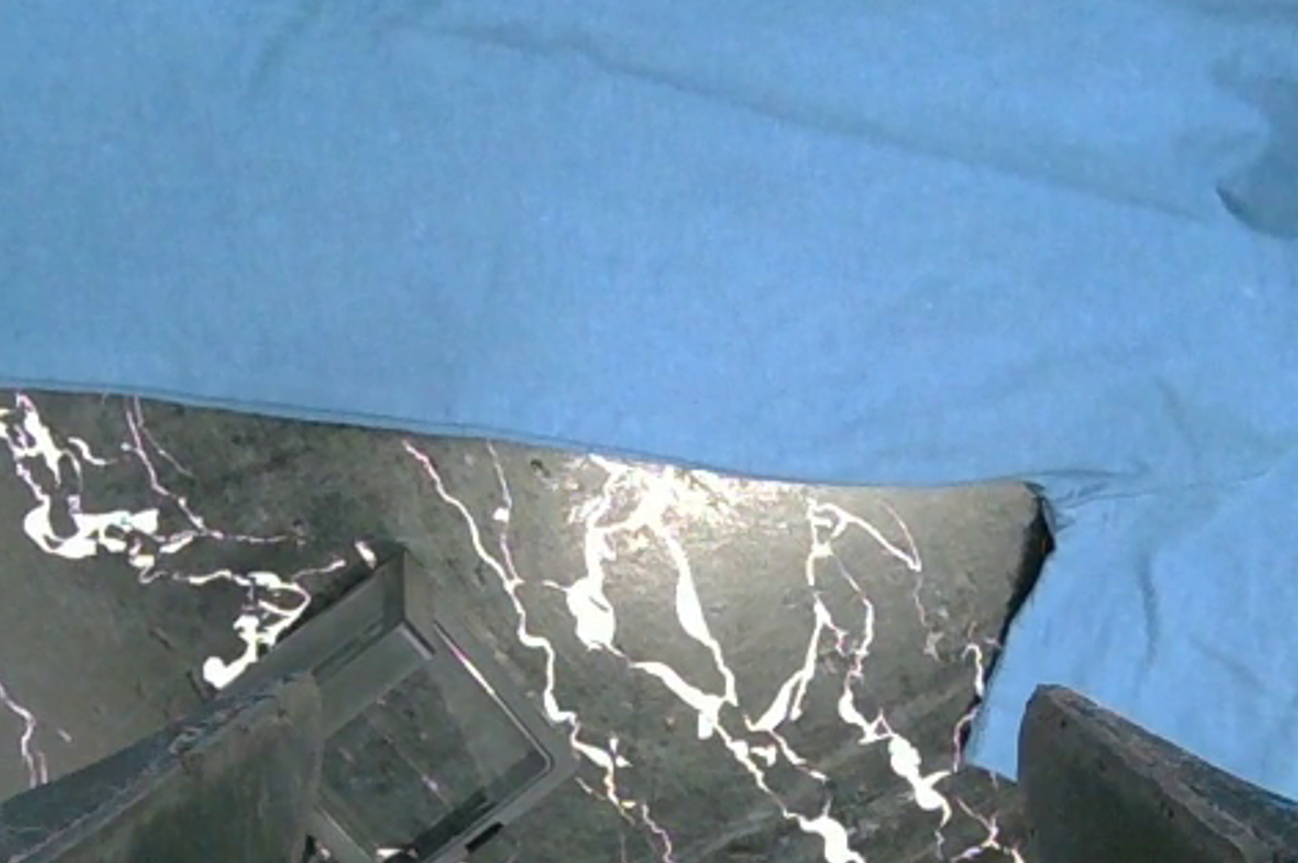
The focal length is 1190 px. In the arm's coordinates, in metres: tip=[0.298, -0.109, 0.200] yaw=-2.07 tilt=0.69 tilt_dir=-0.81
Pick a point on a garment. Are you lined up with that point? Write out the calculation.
Garment: pixel (1178, 207)
Where the gripper would land if lowered vertically: (510, 489)
Offset right in the picture ≈ 0.193 m
Offset up in the picture ≈ 0.077 m
Picture right, in the arm's axes = (cos(yaw), sin(yaw)) = (cos(-2.07), sin(-2.07)) = (-0.479, -0.878)
Picture up, in the arm's axes = (-sin(yaw), cos(yaw)) = (0.878, -0.479)
Move = offset right × picture right + offset up × picture up = 0.193 × (-0.479, -0.878) + 0.077 × (0.878, -0.479) = (-0.025, -0.206) m
New position = tip + move = (0.298, -0.109) + (-0.025, -0.206) = (0.273, -0.315) m
Distance to move = √((-0.025)² + (-0.206)²) = 0.208 m
Lined up (within 0.02 m)? 0.208 ≥ 0.02, so no
